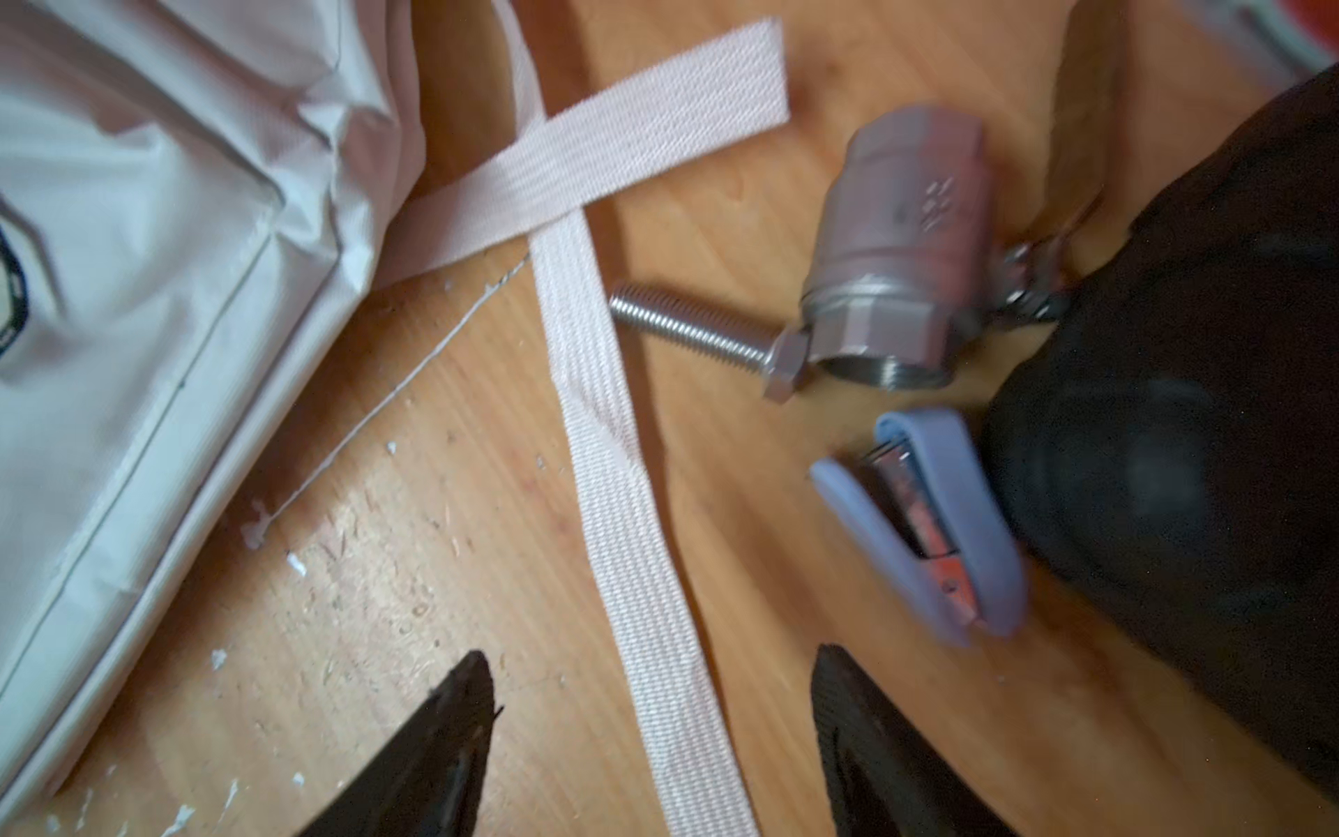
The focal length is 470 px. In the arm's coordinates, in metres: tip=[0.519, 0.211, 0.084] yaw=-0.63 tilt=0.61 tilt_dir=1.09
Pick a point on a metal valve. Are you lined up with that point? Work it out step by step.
Metal valve: pixel (898, 246)
Where the gripper would land if lowered vertically: (668, 593)
Gap right in the picture: about 0.060 m
Gap up in the picture: about 0.089 m
Picture right, in the arm's axes = (cos(yaw), sin(yaw)) = (cos(-0.63), sin(-0.63)) = (0.808, -0.589)
Picture up, in the arm's axes = (-sin(yaw), cos(yaw)) = (0.589, 0.808)
Move = gap right * picture right + gap up * picture up = 0.060 * (0.808, -0.589) + 0.089 * (0.589, 0.808) = (0.101, 0.037) m
New position = tip + move = (0.519, 0.211) + (0.101, 0.037) = (0.620, 0.248) m
Distance to move = sqrt(0.101^2 + 0.037^2) = 0.108 m
Lined up (within 0.02 m)? 0.108 >= 0.02, so no
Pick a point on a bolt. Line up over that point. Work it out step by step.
Bolt: pixel (689, 326)
Where the gripper would land if lowered vertically: (668, 593)
Gap right in the picture: about 0.008 m
Gap up in the picture: about 0.080 m
Picture right, in the arm's axes = (cos(yaw), sin(yaw)) = (cos(-0.63), sin(-0.63)) = (0.808, -0.589)
Picture up, in the arm's axes = (-sin(yaw), cos(yaw)) = (0.589, 0.808)
Move = gap right * picture right + gap up * picture up = 0.008 * (0.808, -0.589) + 0.080 * (0.589, 0.808) = (0.054, 0.060) m
New position = tip + move = (0.519, 0.211) + (0.054, 0.060) = (0.573, 0.271) m
Distance to move = sqrt(0.054^2 + 0.060^2) = 0.081 m
Lined up before moving (within 0.02 m)? 0.081 >= 0.02, so no
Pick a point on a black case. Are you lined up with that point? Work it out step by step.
Black case: pixel (1194, 398)
Where the gripper would land if lowered vertically: (668, 593)
Gap right in the picture: about 0.102 m
Gap up in the picture: about 0.050 m
Picture right, in the arm's axes = (cos(yaw), sin(yaw)) = (cos(-0.63), sin(-0.63)) = (0.808, -0.589)
Picture up, in the arm's axes = (-sin(yaw), cos(yaw)) = (0.589, 0.808)
Move = gap right * picture right + gap up * picture up = 0.102 * (0.808, -0.589) + 0.050 * (0.589, 0.808) = (0.112, -0.020) m
New position = tip + move = (0.519, 0.211) + (0.112, -0.020) = (0.631, 0.191) m
Distance to move = sqrt(0.112^2 + (-0.020)^2) = 0.114 m
Lined up (within 0.02 m)? 0.114 >= 0.02, so no
